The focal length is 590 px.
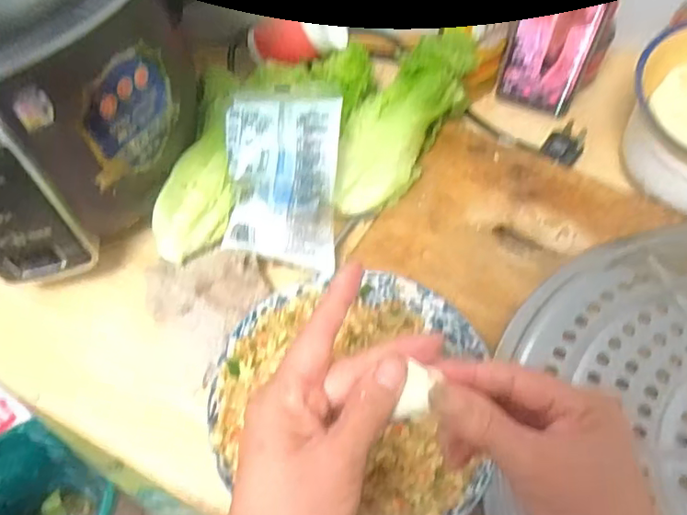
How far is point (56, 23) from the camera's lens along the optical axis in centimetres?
35.9

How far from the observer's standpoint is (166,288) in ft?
1.647

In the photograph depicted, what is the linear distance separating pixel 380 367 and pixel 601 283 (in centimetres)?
28.4

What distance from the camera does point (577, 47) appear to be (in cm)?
55.9

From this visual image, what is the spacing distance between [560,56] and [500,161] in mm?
119

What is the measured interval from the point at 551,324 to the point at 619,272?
0.079 m

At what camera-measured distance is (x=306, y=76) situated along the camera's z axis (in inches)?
23.36

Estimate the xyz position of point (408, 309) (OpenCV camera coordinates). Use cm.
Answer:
(5.1, 4.1, 45.9)

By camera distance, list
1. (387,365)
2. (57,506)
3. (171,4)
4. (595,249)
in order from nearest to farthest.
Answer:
(387,365) < (171,4) < (595,249) < (57,506)

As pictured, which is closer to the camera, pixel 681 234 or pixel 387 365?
pixel 387 365

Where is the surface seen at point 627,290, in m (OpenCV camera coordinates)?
(0.232, 0.027, 0.482)

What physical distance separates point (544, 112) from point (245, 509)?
525 millimetres

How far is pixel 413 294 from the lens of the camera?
17.98 inches

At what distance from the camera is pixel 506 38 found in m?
0.582

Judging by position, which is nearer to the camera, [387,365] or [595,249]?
[387,365]

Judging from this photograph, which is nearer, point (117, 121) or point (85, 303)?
point (117, 121)

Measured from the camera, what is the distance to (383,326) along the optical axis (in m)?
0.457

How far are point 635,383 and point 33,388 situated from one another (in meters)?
0.487

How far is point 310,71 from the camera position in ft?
1.966

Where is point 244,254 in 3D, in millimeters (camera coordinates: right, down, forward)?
(-84, -3, 497)

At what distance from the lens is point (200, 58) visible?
60.1cm

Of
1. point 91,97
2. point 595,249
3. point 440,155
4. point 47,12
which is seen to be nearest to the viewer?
point 47,12

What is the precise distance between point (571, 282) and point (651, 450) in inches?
5.47
